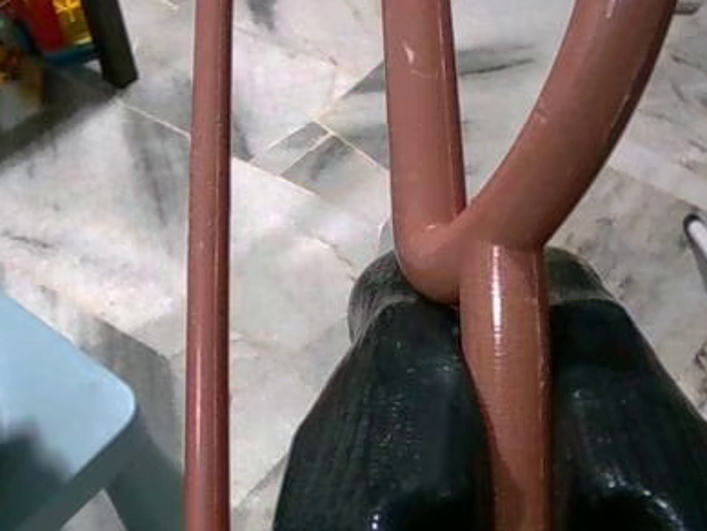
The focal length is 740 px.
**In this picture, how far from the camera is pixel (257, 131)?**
1.118 meters.

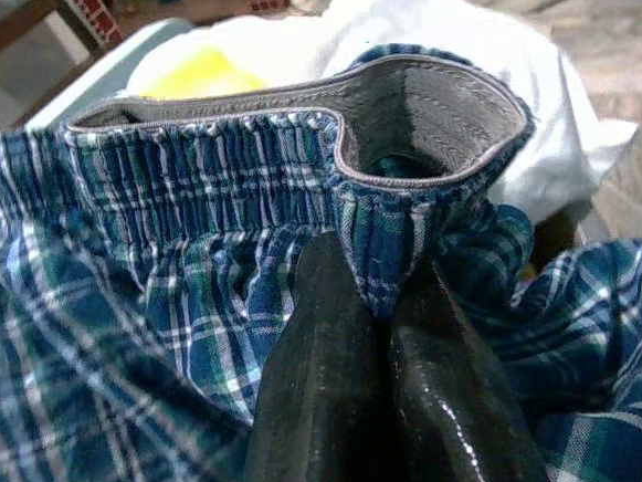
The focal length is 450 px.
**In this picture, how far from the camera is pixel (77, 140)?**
0.117 meters.

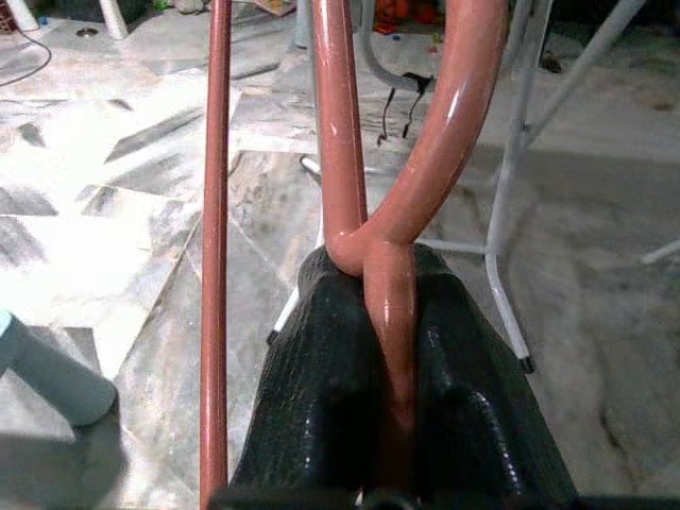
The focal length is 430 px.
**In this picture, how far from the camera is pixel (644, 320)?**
0.910 meters.

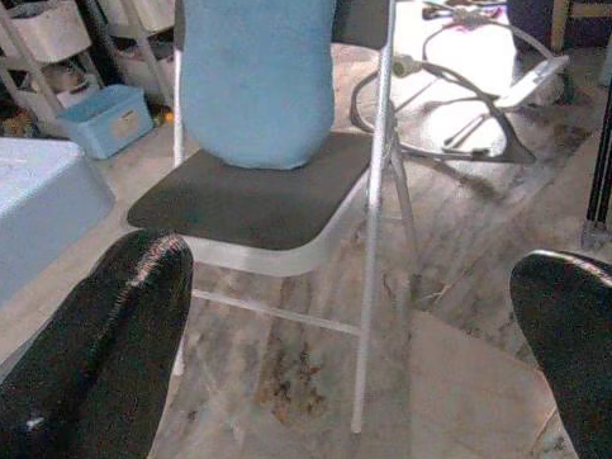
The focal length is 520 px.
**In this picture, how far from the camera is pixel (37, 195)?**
0.287 meters.

